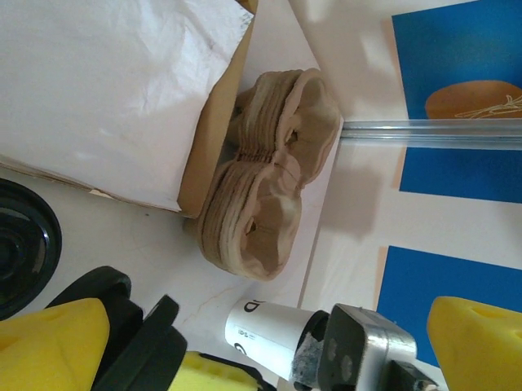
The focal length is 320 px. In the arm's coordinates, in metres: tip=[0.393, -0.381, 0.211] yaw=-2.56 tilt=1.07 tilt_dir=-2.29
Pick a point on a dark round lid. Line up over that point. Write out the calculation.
Dark round lid: pixel (20, 244)
Spot straight below the gripper: (115, 266)
Gap right in the image: about 0.007 m (as if seen from straight overhead; perspective puts the point's pixel left of the landing spot)
Gap up in the image: about -0.009 m (as if seen from straight overhead; perspective puts the point's pixel above the landing spot)
Image right, in the arm's axes = (cos(yaw), sin(yaw)) = (cos(-2.56), sin(-2.56)) = (-0.836, -0.549)
Image up, in the arm's axes = (-sin(yaw), cos(yaw)) = (0.549, -0.836)
Move = gap right * image right + gap up * image up = 0.007 * (-0.836, -0.549) + (-0.009) * (0.549, -0.836) = (-0.011, 0.004) m
Target = tip + move = (0.393, -0.381) + (-0.011, 0.004) = (0.382, -0.377) m
Distance to move = sqrt((-0.011)^2 + 0.004^2) = 0.012 m
Lined up before the move (within 0.02 m)? 0.012 < 0.02, so yes
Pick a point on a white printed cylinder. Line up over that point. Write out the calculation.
White printed cylinder: pixel (265, 330)
Spot straight below the gripper: (115, 266)
Gap right in the image: about 0.210 m
Gap up in the image: about -0.174 m
Image right, in the arm's axes = (cos(yaw), sin(yaw)) = (cos(-2.56), sin(-2.56)) = (-0.836, -0.549)
Image up, in the arm's axes = (-sin(yaw), cos(yaw)) = (0.549, -0.836)
Move = gap right * image right + gap up * image up = 0.210 * (-0.836, -0.549) + (-0.174) * (0.549, -0.836) = (-0.271, 0.030) m
Target = tip + move = (0.393, -0.381) + (-0.271, 0.030) = (0.122, -0.351) m
Distance to move = sqrt((-0.271)^2 + 0.030^2) = 0.273 m
Lined up before the move (within 0.02 m)? 0.273 >= 0.02, so no
